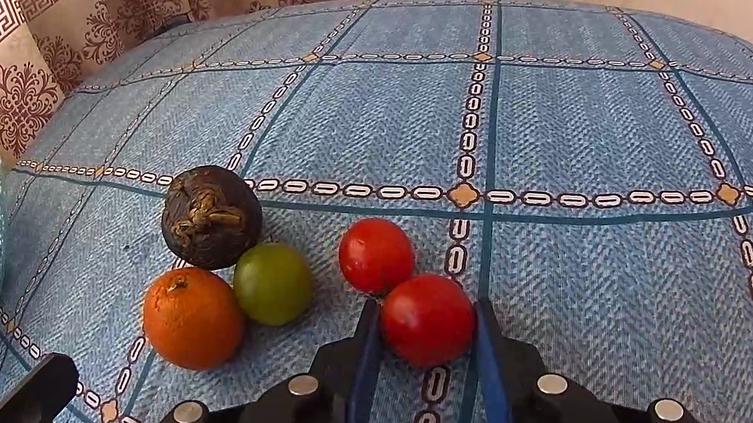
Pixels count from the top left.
<question>If the image were rotated 90 degrees counterclockwise, would the green fruit located at x=271, y=284 be below or above the red tomato located at x=425, y=315?
a: above
b: below</question>
<answer>b</answer>
<question>A tray lid slides in from the camera's right side. Which is hidden last: the green fruit located at x=271, y=284 or the red tomato located at x=425, y=315?
a: the green fruit
b: the red tomato</question>
<answer>a</answer>
<question>If you slide a card upward over the picture from the bottom, which of the red tomato located at x=425, y=315 or the dark wrinkled fruit located at x=211, y=221 disappears sooner?
a: the red tomato
b: the dark wrinkled fruit</question>
<answer>a</answer>
<question>Taking image rows numbered from the top, is the row of the red tomato located at x=425, y=315 minus the row of the dark wrinkled fruit located at x=211, y=221 negative or positive?
a: positive
b: negative</question>
<answer>a</answer>
